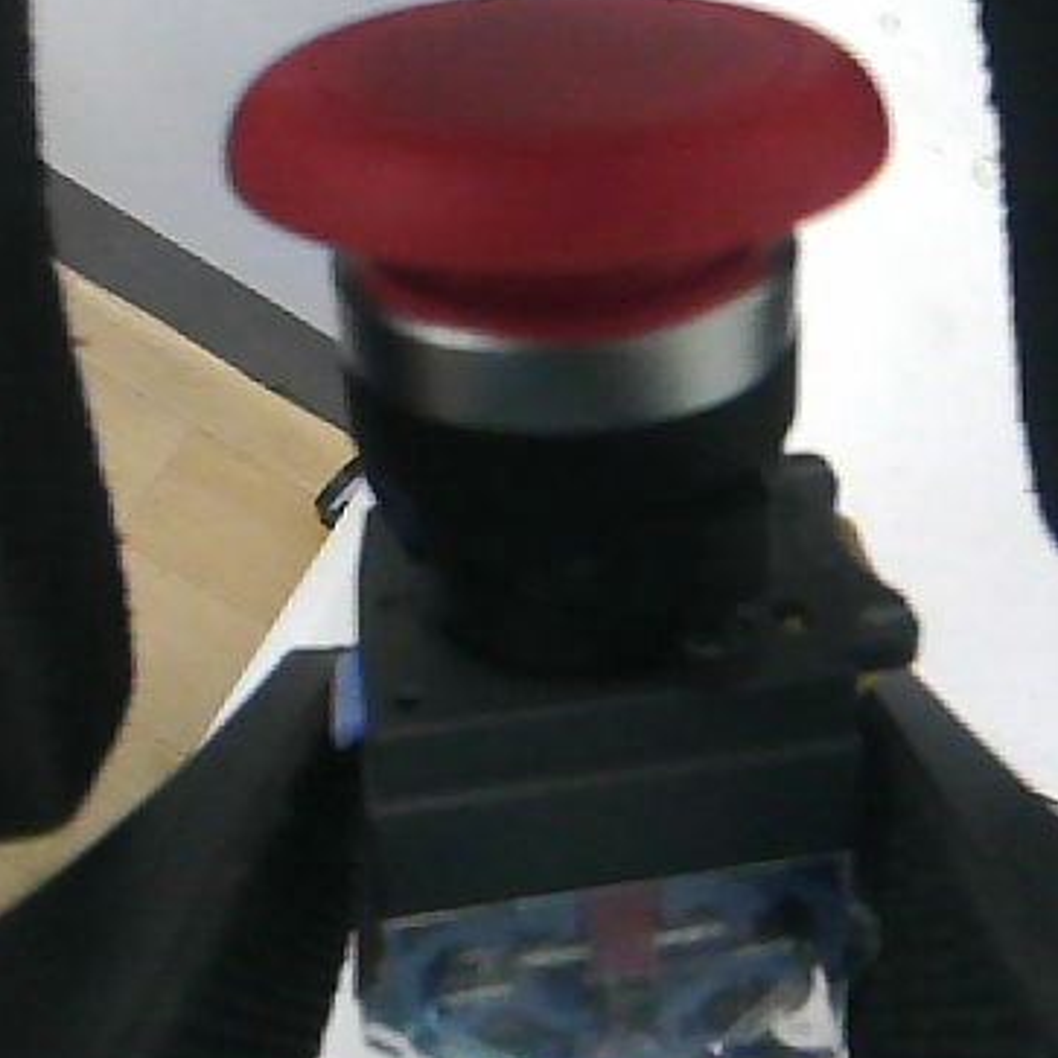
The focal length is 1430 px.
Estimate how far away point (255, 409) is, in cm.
125.6
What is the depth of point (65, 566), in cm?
8.4
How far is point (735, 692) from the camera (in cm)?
8.8
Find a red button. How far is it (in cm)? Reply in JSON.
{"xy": [543, 164], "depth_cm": 7.2}
